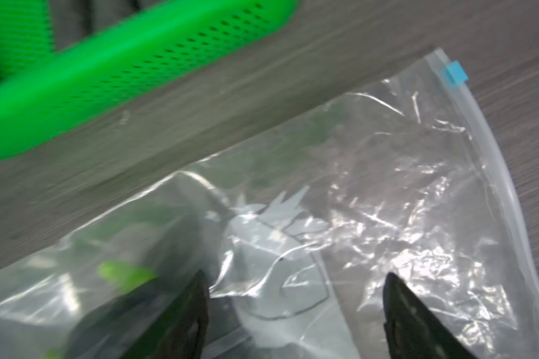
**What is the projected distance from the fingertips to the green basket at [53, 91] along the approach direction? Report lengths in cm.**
4.3 centimeters.

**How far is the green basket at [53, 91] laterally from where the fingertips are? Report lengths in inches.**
Left: 4.3 inches.

